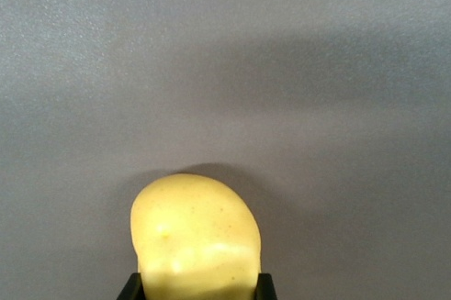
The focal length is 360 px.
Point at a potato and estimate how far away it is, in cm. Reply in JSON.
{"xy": [197, 240], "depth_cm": 13.3}
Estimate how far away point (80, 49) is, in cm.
15.2
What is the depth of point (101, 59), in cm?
15.3
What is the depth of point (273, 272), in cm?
18.3
